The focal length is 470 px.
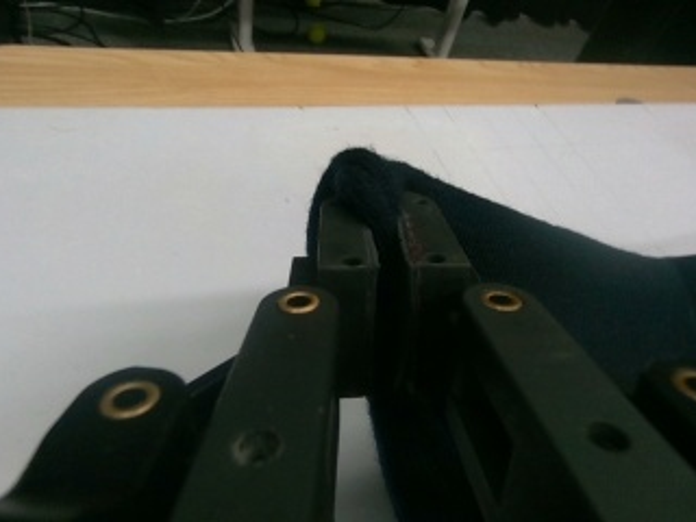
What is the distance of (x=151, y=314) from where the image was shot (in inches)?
7.84

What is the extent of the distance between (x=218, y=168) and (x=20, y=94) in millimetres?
146

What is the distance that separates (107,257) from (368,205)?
158mm

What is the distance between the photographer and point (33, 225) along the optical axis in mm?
213

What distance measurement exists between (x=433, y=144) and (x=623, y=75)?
32.4 cm

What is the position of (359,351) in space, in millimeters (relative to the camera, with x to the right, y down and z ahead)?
(2, 17, 87)

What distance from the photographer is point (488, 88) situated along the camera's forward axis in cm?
42.0

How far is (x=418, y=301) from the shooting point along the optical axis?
85mm

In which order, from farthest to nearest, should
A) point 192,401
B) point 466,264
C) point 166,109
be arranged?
1. point 166,109
2. point 466,264
3. point 192,401

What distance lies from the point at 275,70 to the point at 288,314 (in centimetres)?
33.4

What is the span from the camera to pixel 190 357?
19.1cm

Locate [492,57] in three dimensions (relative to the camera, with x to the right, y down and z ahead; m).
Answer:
(0.584, -0.823, 1.896)

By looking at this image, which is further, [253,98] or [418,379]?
[253,98]

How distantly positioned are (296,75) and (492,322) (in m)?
0.34

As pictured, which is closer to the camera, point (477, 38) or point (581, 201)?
point (581, 201)

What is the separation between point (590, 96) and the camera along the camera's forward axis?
45.4 cm

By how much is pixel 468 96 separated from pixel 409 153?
134mm

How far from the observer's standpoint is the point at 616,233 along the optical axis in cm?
30.3

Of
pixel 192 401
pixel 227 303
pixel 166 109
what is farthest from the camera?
pixel 166 109

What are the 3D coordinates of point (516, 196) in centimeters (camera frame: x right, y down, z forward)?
(10.9, -4.1, 30.3)

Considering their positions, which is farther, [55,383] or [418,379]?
[55,383]

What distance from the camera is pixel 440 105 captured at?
0.38 metres

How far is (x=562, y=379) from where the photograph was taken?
0.06 meters
